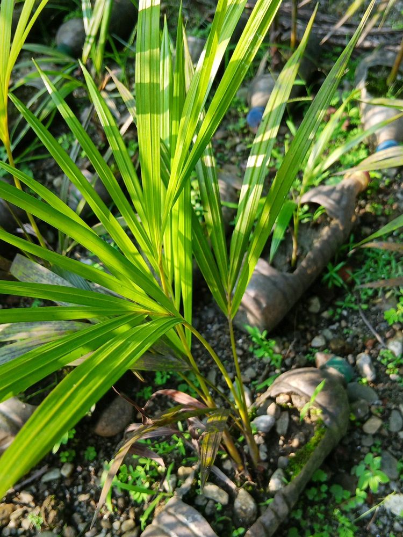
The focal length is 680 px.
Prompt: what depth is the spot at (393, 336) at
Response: 991 millimetres

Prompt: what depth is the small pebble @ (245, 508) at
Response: 825 millimetres

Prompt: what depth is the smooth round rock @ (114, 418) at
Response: 942 millimetres

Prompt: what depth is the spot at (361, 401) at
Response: 930 millimetres

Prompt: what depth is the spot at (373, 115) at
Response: 1190 millimetres

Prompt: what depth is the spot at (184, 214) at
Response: 695 millimetres

